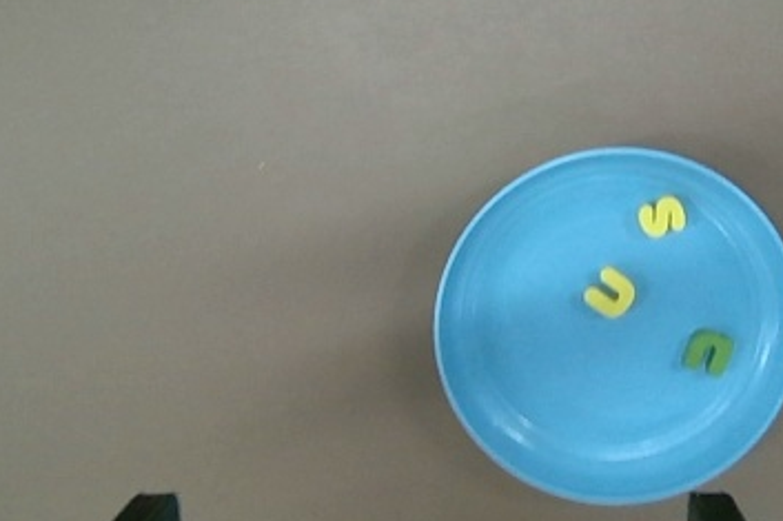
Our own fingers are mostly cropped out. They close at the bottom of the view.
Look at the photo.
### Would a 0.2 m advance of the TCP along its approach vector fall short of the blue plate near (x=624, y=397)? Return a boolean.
True

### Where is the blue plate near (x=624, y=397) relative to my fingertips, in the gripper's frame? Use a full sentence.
The fingertips will meet the blue plate near (x=624, y=397) after a gripper-frame move of 85 mm to the right, 84 mm down and 311 mm forward.

